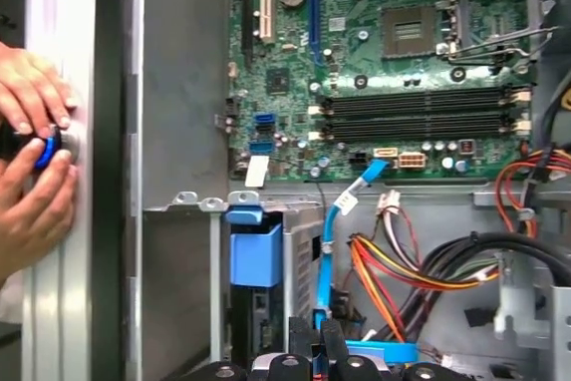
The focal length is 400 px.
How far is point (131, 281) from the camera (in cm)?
20.8
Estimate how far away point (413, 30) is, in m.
0.313
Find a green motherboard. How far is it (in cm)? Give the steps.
Location: (389, 47)
Opposite edges: (229, 60), (531, 60)
Size in the image = 531 - 229 = 302 px
Real size ~ 24.5 cm
Depth = focal length * real size / size in the image = 400 * 24.5 / 302 = 32.5 cm
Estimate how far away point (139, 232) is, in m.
0.209
